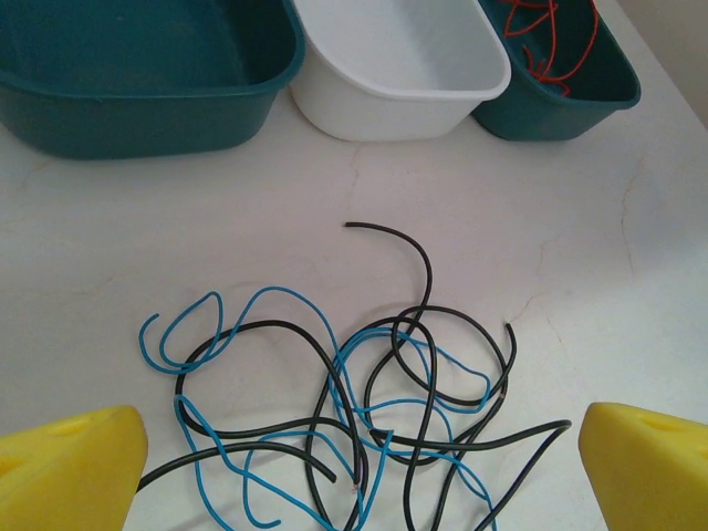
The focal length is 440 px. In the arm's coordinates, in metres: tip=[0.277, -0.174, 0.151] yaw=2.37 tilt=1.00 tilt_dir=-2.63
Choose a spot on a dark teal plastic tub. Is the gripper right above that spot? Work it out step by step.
Dark teal plastic tub: pixel (106, 77)
Spot straight below the gripper: (247, 465)
Error right in the picture ≈ -0.109 m
Error up in the picture ≈ 0.207 m
Picture right, in the arm's axes = (cos(yaw), sin(yaw)) = (cos(2.37), sin(2.37)) = (-0.717, 0.697)
Picture up, in the arm's axes = (-sin(yaw), cos(yaw)) = (-0.697, -0.717)
Move = error right · picture right + error up · picture up = -0.109 · (-0.717, 0.697) + 0.207 · (-0.697, -0.717) = (-0.066, -0.224) m
New position = tip + move = (0.277, -0.174) + (-0.066, -0.224) = (0.211, -0.398) m
Distance to move = √((-0.066)² + (-0.224)²) = 0.234 m
Lined up (within 0.02 m)? 0.234 ≥ 0.02, so no
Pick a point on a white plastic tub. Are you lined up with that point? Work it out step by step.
White plastic tub: pixel (396, 69)
Spot straight below the gripper: (247, 465)
Error right in the picture ≈ 0.088 m
Error up in the picture ≈ 0.304 m
Picture right, in the arm's axes = (cos(yaw), sin(yaw)) = (cos(2.37), sin(2.37)) = (-0.717, 0.697)
Picture up, in the arm's axes = (-sin(yaw), cos(yaw)) = (-0.697, -0.717)
Move = error right · picture right + error up · picture up = 0.088 · (-0.717, 0.697) + 0.304 · (-0.697, -0.717) = (-0.275, -0.157) m
New position = tip + move = (0.277, -0.174) + (-0.275, -0.157) = (0.002, -0.331) m
Distance to move = √((-0.275)² + (-0.157)²) = 0.317 m
Lined up (within 0.02 m)? 0.317 ≥ 0.02, so no
